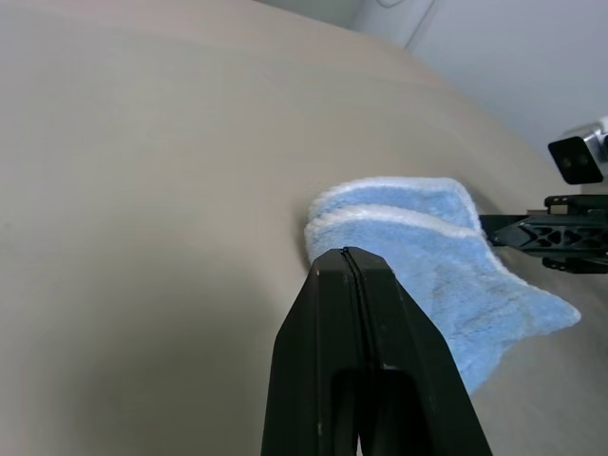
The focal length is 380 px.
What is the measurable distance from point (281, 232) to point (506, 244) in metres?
0.184

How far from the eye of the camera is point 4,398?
110 millimetres

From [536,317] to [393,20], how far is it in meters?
0.884

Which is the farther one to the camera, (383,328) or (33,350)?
(33,350)

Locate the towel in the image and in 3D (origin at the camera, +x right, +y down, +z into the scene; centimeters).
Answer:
[446, 247], at (8.1, 1.0, 21.4)

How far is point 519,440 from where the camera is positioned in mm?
184

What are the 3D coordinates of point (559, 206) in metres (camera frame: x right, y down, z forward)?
(0.188, -0.017, 0.273)

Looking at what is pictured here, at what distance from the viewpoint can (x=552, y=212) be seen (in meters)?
0.274

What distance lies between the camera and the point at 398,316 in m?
0.066

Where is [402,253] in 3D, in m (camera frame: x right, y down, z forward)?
(0.054, 0.013, 0.204)

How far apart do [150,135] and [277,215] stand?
90mm

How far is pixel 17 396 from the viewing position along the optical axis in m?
0.112

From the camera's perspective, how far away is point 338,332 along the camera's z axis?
0.207 ft

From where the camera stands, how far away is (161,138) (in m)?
0.223

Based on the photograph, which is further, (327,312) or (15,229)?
(15,229)

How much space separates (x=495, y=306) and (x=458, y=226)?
0.166 feet

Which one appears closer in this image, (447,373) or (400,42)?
(447,373)

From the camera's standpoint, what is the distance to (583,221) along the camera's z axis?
0.838 feet
